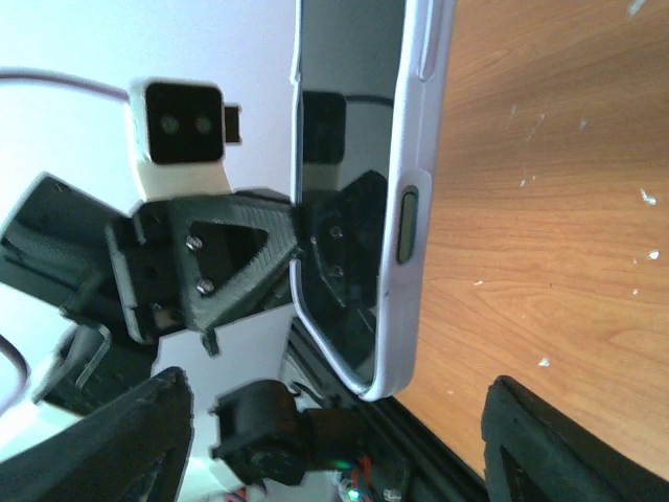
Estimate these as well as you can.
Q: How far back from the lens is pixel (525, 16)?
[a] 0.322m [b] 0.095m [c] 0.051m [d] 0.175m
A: [a]
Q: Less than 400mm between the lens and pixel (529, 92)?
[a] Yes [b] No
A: [a]
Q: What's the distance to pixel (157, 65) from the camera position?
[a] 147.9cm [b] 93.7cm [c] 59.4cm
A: [c]
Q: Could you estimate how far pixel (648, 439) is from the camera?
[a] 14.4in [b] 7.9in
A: [b]
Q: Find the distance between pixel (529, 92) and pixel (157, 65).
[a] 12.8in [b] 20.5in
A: [b]
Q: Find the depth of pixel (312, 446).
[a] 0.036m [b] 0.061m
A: [b]
